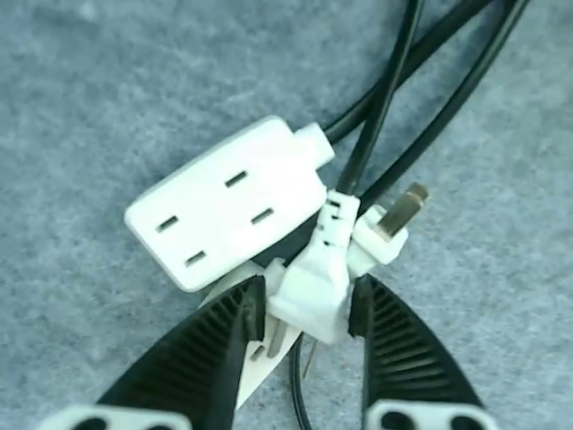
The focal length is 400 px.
[request] Depth reading at the plug located at (318, 263), in centimetres? No need to be exact.
[reply] Approximately 13 cm.
[request] Does the point at (479, 110) lie beyond 9.7 cm of the camera?
[reply] Yes
[request] How far is the plug located at (318, 263) away from the point at (149, 224), in centimetres? No need to be exact.
[reply] Best guess: 5 cm.
[request] How long would a straight line from the point at (479, 110) to the point at (422, 391) be, in centimetres? No need to be exact.
[reply] About 9 cm, straight-line.
